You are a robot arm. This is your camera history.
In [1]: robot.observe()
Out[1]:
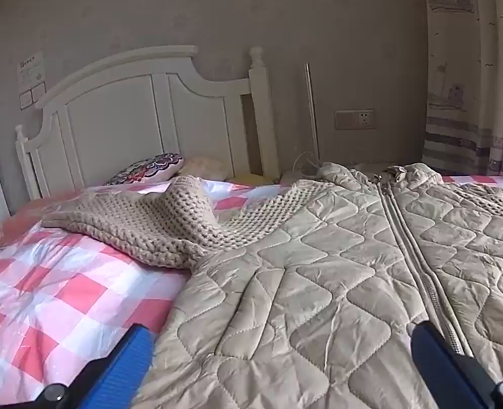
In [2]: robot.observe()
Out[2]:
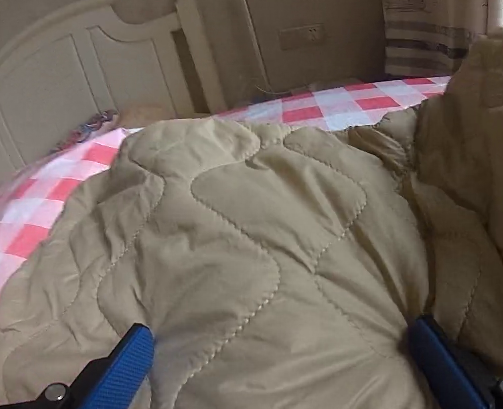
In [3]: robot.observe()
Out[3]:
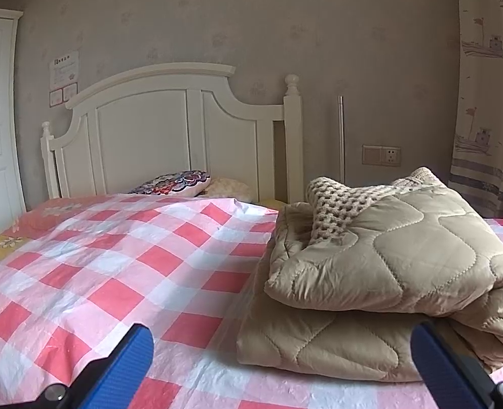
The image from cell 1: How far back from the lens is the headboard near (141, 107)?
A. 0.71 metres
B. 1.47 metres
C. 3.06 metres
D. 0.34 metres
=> B.
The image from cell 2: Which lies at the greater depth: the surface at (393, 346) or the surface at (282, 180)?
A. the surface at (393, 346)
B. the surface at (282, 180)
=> B.
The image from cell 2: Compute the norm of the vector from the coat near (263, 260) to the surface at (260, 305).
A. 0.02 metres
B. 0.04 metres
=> A.
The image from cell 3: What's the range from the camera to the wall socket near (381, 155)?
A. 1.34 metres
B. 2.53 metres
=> A.
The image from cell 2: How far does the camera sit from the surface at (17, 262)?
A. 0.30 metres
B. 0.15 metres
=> A.
